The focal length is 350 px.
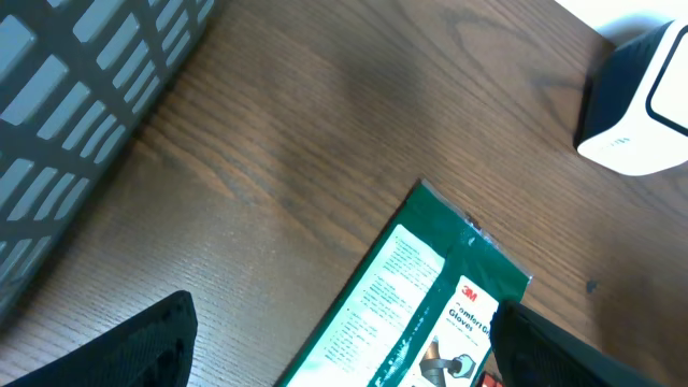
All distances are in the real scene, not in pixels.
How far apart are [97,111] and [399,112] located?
22.5 centimetres

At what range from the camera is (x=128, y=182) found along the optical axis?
247 mm

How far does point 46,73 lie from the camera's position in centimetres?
11.5

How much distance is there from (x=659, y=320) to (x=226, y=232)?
1.441 feet

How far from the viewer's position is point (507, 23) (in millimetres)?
358

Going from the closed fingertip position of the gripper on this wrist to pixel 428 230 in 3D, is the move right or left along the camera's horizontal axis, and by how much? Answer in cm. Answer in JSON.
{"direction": "right", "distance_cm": 6.9}

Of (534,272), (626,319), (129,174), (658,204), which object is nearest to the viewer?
(129,174)

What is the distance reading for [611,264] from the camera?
1.157 feet

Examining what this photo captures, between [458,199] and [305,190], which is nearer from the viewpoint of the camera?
[305,190]

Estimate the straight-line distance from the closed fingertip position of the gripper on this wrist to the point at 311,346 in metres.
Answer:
0.181

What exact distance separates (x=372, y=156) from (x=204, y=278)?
6.43 inches

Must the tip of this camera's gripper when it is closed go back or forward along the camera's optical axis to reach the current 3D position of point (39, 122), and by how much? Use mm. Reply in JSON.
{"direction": "forward", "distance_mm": 30}

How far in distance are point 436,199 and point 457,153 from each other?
52 millimetres

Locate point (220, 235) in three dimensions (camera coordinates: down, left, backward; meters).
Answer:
(0.031, 0.094, -0.260)

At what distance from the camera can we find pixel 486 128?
0.334m

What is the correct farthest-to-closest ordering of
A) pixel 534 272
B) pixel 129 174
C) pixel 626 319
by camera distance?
pixel 626 319 > pixel 534 272 > pixel 129 174

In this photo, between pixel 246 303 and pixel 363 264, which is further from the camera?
pixel 363 264

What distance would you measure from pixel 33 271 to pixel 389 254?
231mm

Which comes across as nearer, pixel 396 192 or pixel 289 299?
pixel 289 299

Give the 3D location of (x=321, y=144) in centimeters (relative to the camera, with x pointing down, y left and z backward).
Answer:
(-4.1, 2.1, -28.9)

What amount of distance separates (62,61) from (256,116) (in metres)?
0.162

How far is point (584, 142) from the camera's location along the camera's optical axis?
0.344 metres

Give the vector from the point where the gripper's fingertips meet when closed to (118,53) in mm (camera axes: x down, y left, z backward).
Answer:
(-95, 98, -55)

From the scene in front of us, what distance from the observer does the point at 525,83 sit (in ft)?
1.160

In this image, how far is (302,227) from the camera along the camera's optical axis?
0.276m

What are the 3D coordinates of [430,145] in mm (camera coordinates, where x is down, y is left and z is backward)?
(-44, -75, -316)

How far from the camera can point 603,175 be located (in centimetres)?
36.5
